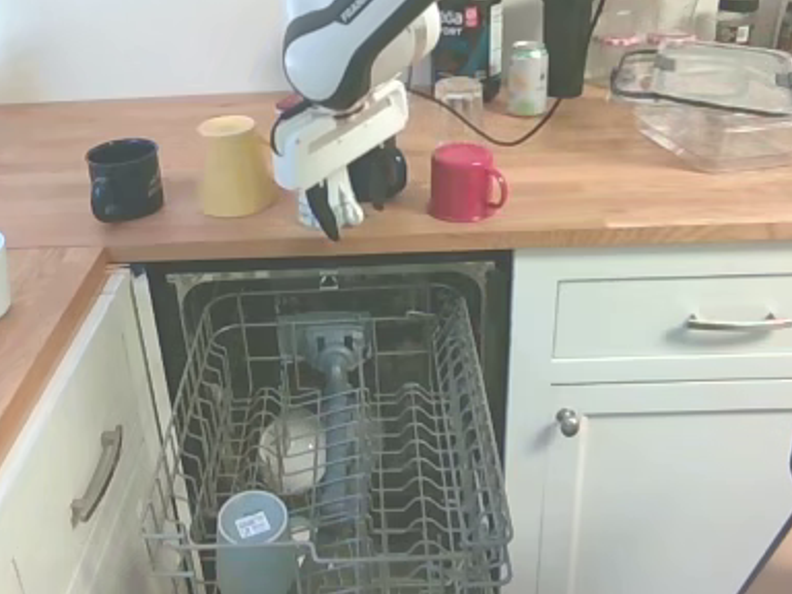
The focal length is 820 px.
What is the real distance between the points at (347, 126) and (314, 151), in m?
0.06
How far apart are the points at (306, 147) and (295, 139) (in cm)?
2.3
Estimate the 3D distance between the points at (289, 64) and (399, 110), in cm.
26.1
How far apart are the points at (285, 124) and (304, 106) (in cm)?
3.1
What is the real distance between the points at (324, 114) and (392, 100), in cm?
11.2
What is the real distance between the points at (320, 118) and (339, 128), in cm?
3.7
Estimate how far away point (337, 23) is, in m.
0.74
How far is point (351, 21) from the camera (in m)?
0.73
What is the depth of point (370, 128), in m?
0.99
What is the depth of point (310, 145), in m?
0.93
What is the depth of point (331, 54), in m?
0.76
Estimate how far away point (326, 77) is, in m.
0.77
